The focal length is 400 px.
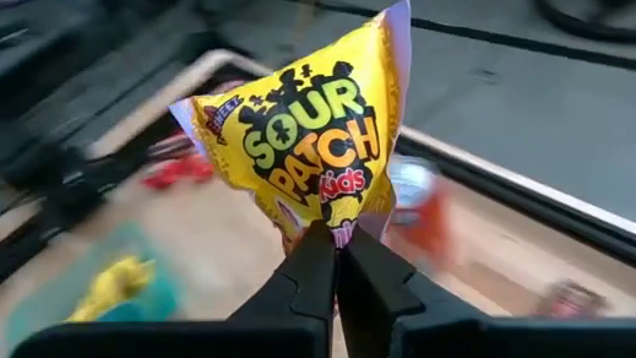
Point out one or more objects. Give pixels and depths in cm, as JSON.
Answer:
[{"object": "yellow candy packet", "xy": [305, 133], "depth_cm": 9.8}]

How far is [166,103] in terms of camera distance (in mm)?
792

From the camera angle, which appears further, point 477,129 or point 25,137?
point 477,129

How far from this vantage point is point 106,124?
255.9 centimetres

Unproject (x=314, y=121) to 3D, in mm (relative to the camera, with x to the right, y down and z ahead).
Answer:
(-1, -14, 98)

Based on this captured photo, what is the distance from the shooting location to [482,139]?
61.78 inches

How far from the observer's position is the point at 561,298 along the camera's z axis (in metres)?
0.351

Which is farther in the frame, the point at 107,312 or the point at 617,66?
the point at 617,66

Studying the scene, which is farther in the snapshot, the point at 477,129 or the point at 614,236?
the point at 477,129

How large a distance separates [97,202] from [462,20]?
2.033 meters

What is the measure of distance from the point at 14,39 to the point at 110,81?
223.9cm

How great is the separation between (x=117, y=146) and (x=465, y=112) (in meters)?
1.394

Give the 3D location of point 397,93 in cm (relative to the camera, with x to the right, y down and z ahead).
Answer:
(2.1, -2.3, 10.8)

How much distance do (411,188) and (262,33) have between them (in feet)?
8.595

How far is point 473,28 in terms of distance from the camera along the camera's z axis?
2.024m

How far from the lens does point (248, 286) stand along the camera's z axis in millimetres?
465

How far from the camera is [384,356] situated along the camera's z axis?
2.53 inches

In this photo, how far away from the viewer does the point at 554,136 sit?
1.480 metres
